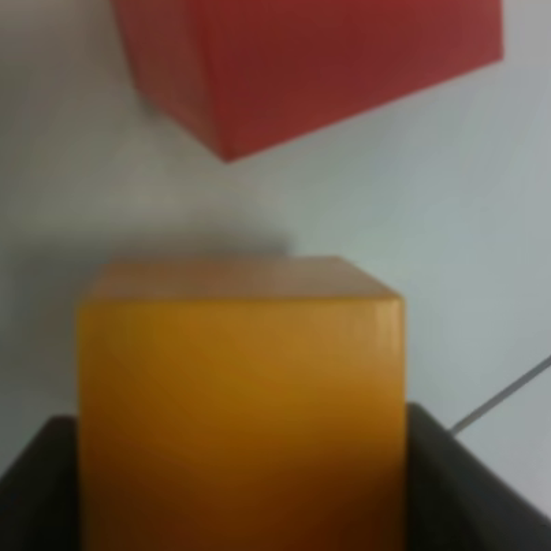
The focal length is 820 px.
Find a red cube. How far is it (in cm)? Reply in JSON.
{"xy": [306, 10], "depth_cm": 9.6}
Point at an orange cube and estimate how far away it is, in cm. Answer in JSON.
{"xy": [241, 408], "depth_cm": 10.3}
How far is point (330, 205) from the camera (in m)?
0.157
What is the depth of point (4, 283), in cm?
13.7
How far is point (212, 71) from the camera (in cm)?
9.5
